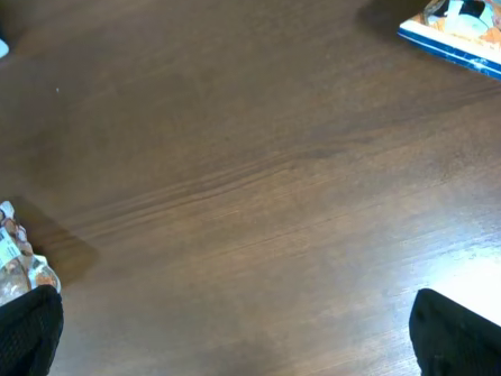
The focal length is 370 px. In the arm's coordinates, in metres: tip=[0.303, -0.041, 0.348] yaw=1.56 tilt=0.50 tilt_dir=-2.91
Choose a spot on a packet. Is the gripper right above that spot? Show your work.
Packet: pixel (466, 29)
Going straight down, the gripper lands at: (274, 219)
Offset right in the image ≈ 0.194 m
Offset up in the image ≈ 0.196 m
Image right, in the arm's axes = (cos(yaw), sin(yaw)) = (cos(1.56), sin(1.56)) = (0.011, 1.000)
Image up, in the arm's axes = (-sin(yaw), cos(yaw)) = (-1.000, 0.011)
Move = offset right · image right + offset up · image up = 0.194 · (0.011, 1.000) + 0.196 · (-1.000, 0.011) = (-0.194, 0.196) m
New position = tip + move = (0.303, -0.041) + (-0.194, 0.196) = (0.109, 0.155) m
Length of the move = √((-0.194)² + 0.196²) = 0.276 m
Lined up (within 0.02 m)? 0.276 ≥ 0.02, so no
